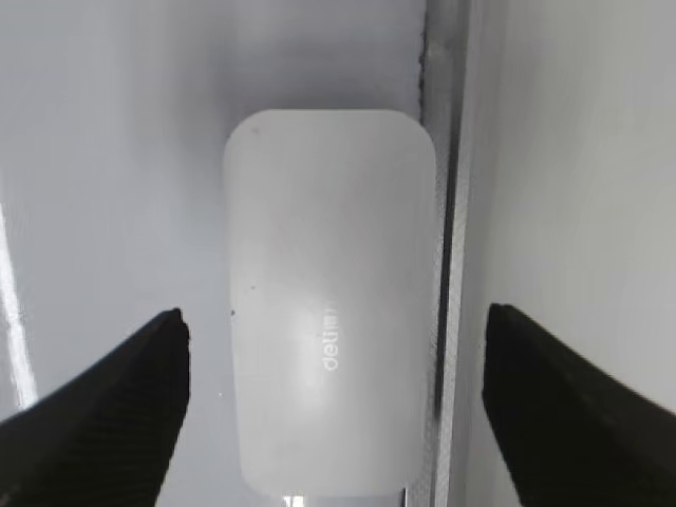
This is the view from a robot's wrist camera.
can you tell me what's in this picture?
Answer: a pale grey rounded rectangular object sits on a smooth light surface next to a metallic strip, with two dark gripper fingers at the lower corners.
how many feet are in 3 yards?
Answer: there are 9 feet in 3 yards.
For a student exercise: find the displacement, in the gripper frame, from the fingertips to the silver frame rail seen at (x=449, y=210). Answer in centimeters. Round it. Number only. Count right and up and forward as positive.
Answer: 4, 0, 8
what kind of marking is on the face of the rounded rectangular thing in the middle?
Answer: small, partly worn white lettering
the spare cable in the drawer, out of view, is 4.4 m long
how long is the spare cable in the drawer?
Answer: the spare cable is 4.4 m long.
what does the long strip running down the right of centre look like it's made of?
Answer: it looks like it's made of metal, maybe aluminium.
